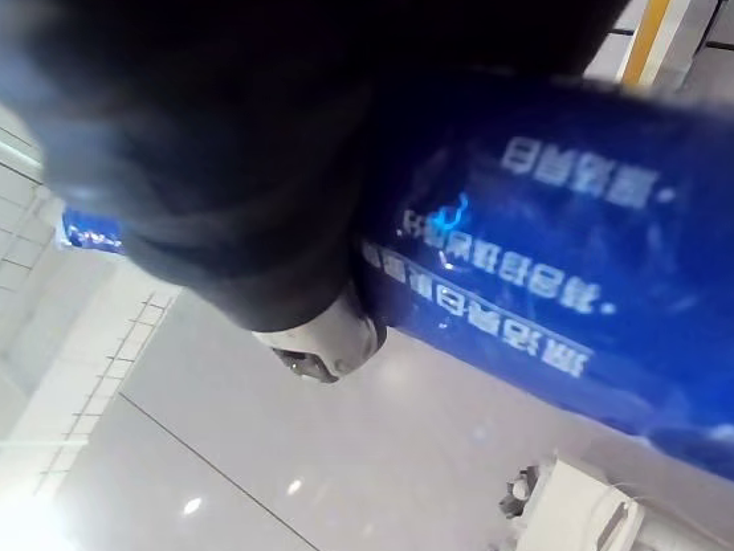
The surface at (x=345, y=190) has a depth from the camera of 7 cm.
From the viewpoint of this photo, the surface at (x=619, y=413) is 6 cm away.
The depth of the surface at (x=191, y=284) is 7 cm.
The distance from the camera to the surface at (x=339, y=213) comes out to 7 cm.
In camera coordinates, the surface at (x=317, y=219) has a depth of 7 cm.
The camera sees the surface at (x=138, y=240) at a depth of 6 cm.
